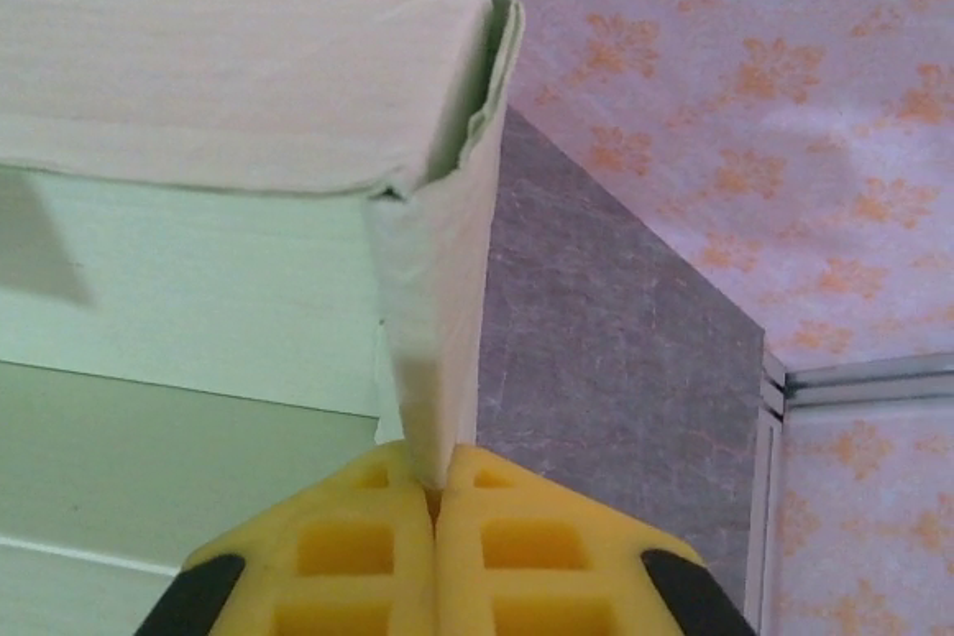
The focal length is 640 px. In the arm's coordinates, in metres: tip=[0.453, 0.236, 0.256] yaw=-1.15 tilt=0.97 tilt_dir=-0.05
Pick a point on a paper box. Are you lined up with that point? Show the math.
Paper box: pixel (324, 168)
Where the gripper would land if lowered straight down: (290, 479)
Offset right in the image ~ -0.034 m, after correcting for the viewing angle (in raw pixels, the point is right of the landing spot)
Offset up in the image ~ 0.026 m
Image right, in the arm's axes = (cos(yaw), sin(yaw)) = (cos(-1.15), sin(-1.15)) = (0.408, -0.913)
Image up, in the arm's axes = (-sin(yaw), cos(yaw)) = (0.913, 0.408)
Move = offset right * image right + offset up * image up = -0.034 * (0.408, -0.913) + 0.026 * (0.913, 0.408) = (0.010, 0.042) m
Target = tip + move = (0.453, 0.236) + (0.010, 0.042) = (0.463, 0.278) m
Distance to move = sqrt(0.010**2 + 0.042**2) = 0.043 m
Lined up (within 0.02 m)? 0.043 >= 0.02, so no
